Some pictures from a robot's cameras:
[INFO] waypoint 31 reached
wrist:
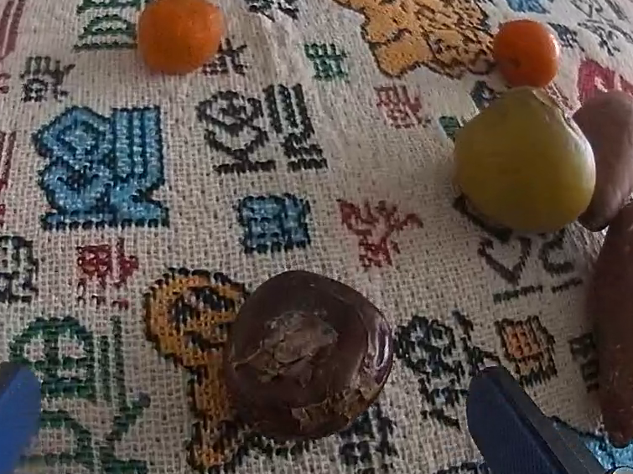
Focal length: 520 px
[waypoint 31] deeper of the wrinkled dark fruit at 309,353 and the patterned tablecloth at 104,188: the patterned tablecloth
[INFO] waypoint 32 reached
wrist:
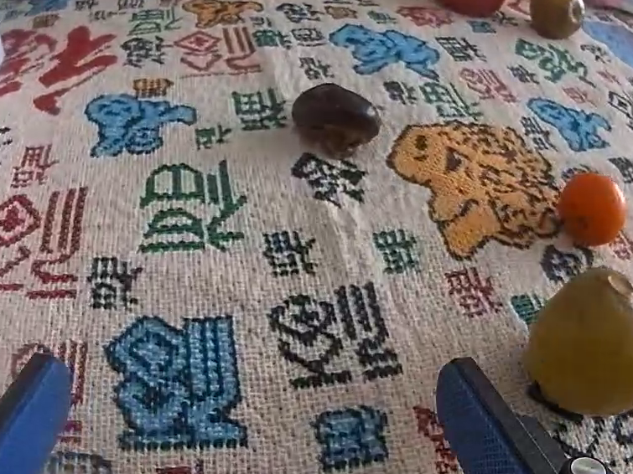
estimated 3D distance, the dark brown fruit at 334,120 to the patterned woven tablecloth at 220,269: 9cm
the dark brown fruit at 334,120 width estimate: 4cm
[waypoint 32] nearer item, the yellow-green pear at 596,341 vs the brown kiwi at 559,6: the yellow-green pear
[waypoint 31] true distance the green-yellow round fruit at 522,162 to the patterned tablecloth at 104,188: 13cm
